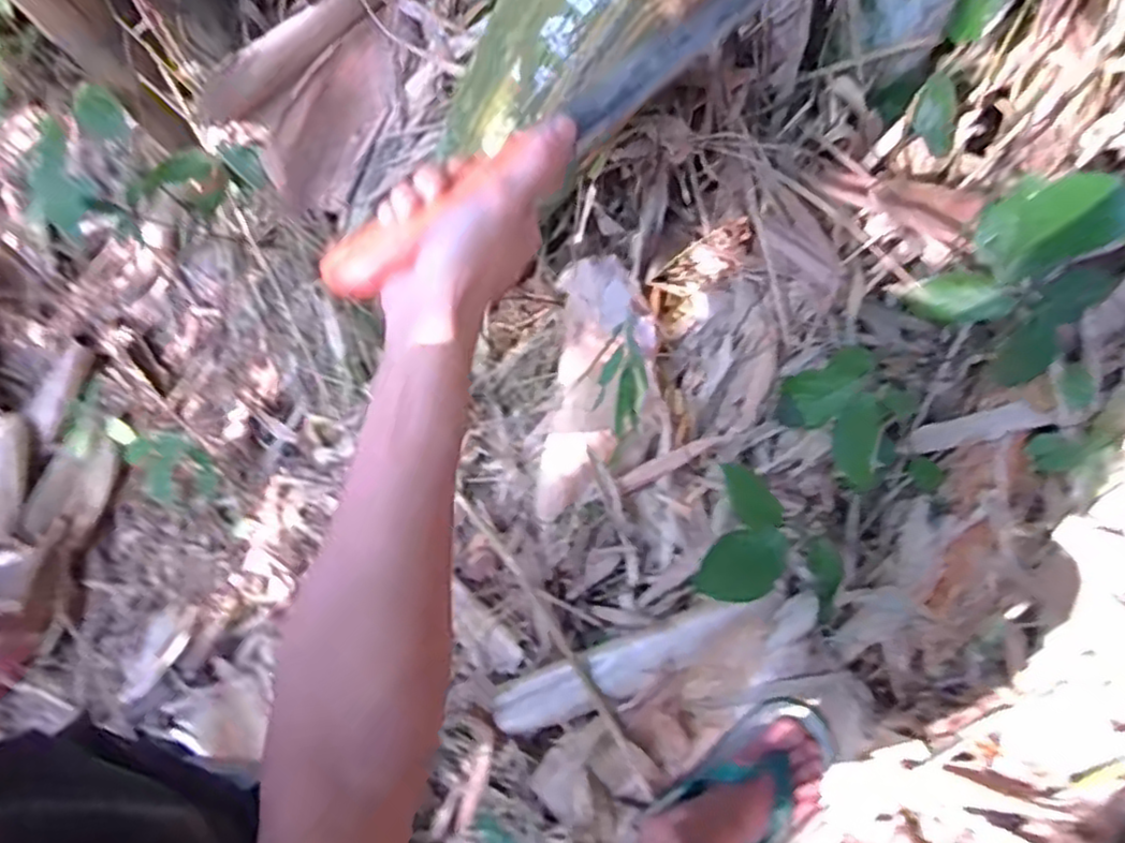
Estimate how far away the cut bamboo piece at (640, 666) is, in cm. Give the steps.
Opposite edges: (493, 719), (771, 608)
Real size ≈ 35.6 cm
Size in pixels = √((771 - 493)² + (719 - 608)²) = 299 px
Focal length ≈ 750 px
Depth = focal length × real size / size in pixels = 750 × 35.6 / 299 = 89.3 cm
